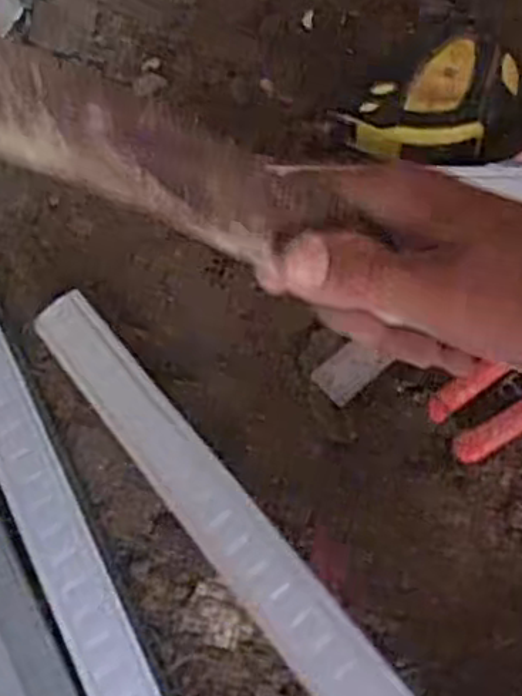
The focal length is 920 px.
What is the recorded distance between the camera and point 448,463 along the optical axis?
0.519 metres

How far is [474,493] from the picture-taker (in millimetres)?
513

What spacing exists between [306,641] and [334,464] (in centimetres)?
11.5

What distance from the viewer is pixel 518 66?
546 millimetres

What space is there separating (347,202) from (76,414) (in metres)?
0.290

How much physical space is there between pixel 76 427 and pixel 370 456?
17.0 centimetres

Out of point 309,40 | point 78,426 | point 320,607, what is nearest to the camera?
point 320,607

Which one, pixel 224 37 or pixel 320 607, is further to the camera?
pixel 224 37

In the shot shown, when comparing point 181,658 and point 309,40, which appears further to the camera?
point 309,40

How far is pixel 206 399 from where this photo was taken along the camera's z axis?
0.541 metres

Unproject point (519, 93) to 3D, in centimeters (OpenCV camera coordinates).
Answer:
(16.0, -15.8, 55.0)

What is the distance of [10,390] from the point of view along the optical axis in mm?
535

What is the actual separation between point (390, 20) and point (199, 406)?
11.60 inches

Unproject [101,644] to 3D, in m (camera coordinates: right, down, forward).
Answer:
(-0.082, 0.153, 0.498)

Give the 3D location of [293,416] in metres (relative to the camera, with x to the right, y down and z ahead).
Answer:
(0.019, 0.039, 0.535)

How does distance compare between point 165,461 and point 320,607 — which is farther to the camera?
point 165,461

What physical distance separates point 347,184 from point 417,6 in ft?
1.172

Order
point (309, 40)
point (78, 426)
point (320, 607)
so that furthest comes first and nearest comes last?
1. point (309, 40)
2. point (78, 426)
3. point (320, 607)

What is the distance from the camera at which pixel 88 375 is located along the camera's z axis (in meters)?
0.516

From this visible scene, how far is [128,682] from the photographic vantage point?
0.494m

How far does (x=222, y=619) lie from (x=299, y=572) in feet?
0.293

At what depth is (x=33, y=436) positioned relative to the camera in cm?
53.1

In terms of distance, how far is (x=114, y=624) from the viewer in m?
0.502
